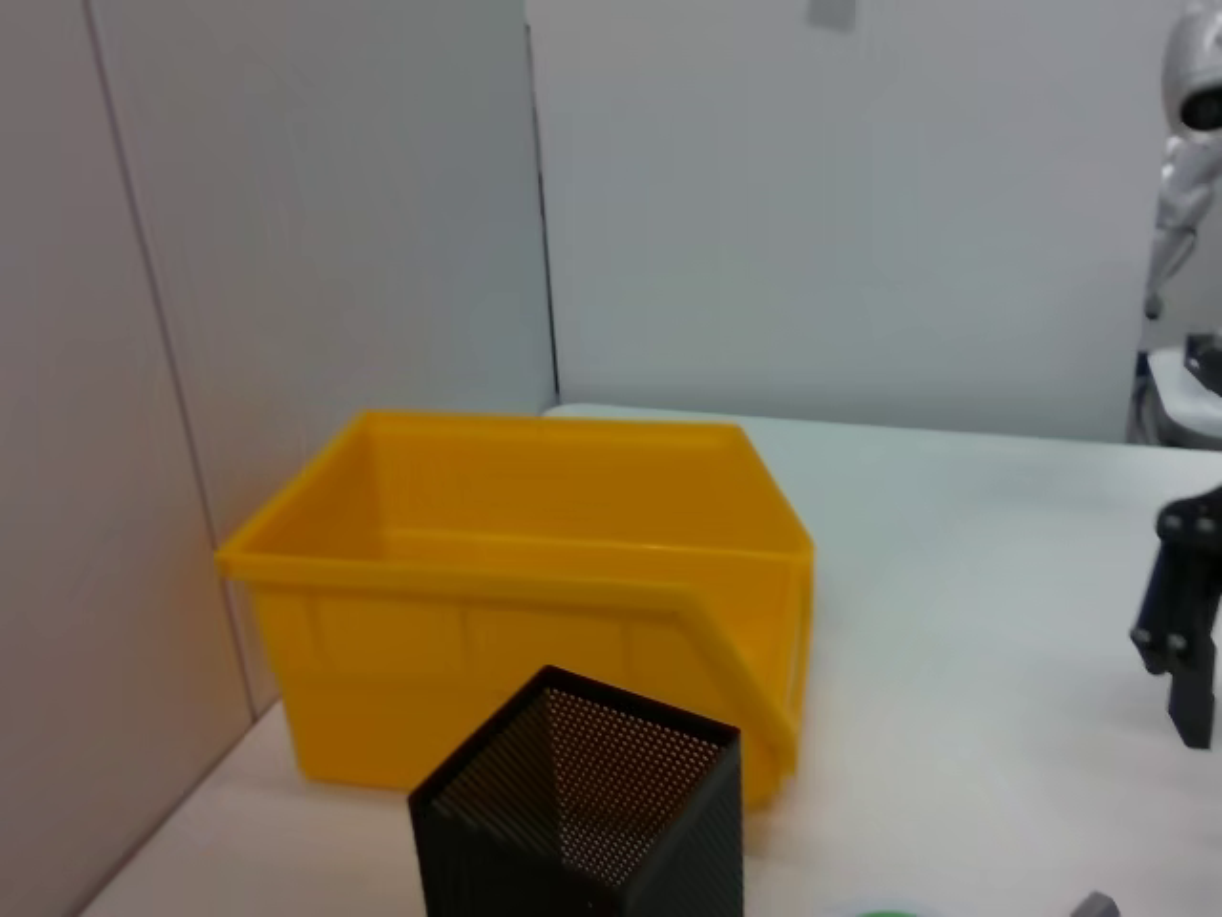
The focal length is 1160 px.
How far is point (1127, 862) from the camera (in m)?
0.435
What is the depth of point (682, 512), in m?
0.530
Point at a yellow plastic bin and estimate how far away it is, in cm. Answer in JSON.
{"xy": [694, 619], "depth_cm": 40.3}
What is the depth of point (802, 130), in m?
0.746
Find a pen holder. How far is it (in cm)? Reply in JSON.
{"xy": [592, 803], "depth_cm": 38.3}
